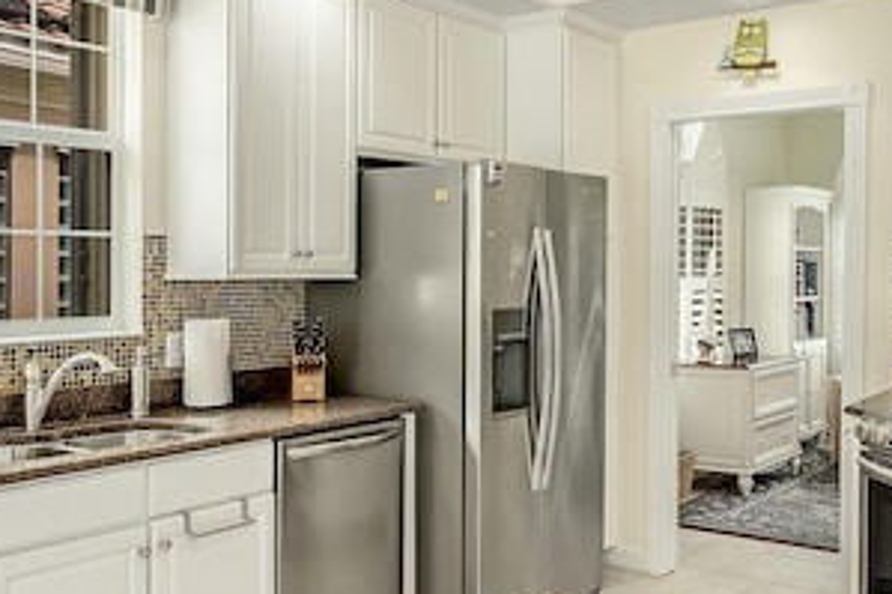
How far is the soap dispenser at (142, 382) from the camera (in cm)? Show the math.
Endpoints: (140, 345), (140, 419)
Real span ≈ 23.9 cm
Apparent span = 419 - 345 = 74 px
Focal length ≈ 1030 px
Distance from the camera = focal length * real span / apparent span = 1030 * 23.9 / 74 = 332.7 cm
